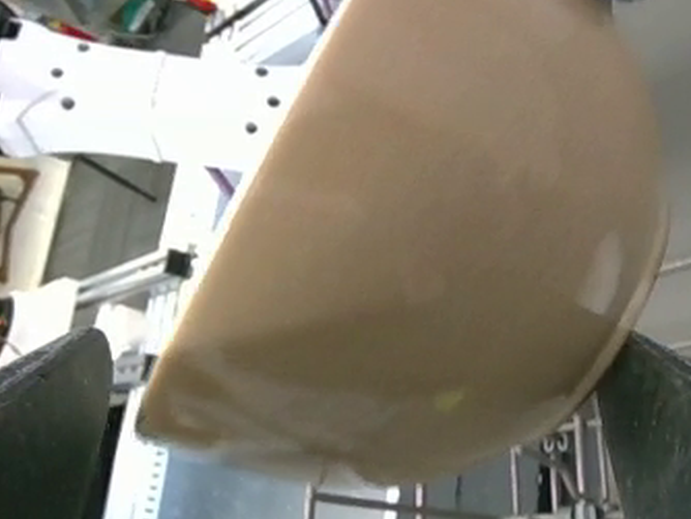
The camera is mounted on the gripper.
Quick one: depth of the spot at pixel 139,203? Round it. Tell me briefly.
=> Seen from the camera, the spot at pixel 139,203 lies at a depth of 121 inches.
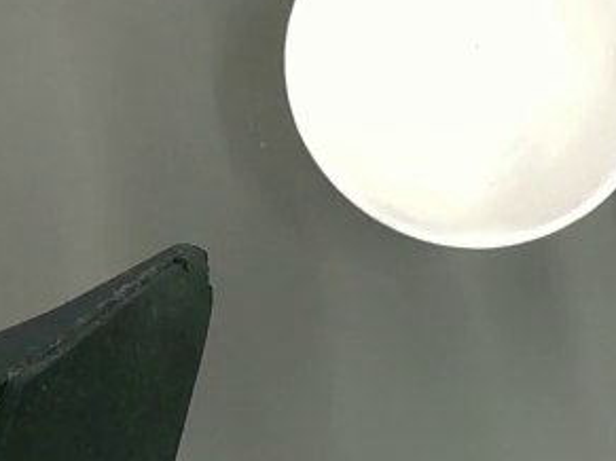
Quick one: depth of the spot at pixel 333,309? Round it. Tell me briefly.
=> Seen from the camera, the spot at pixel 333,309 lies at a depth of 12 inches.
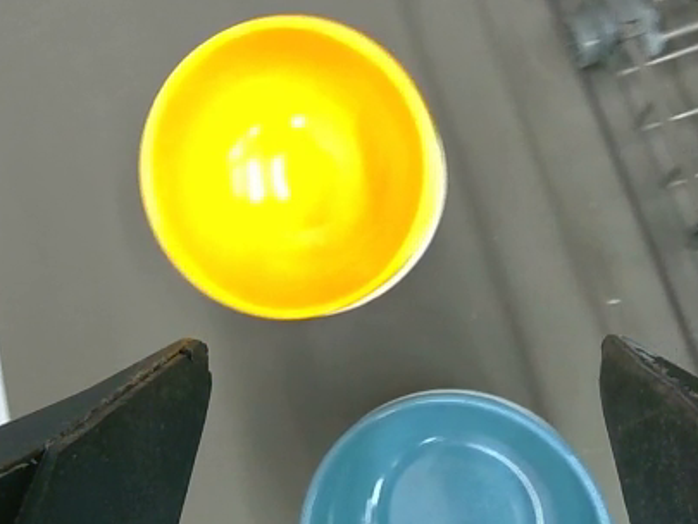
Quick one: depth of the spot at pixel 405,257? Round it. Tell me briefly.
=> Seen from the camera, the spot at pixel 405,257 lies at a depth of 10 inches.
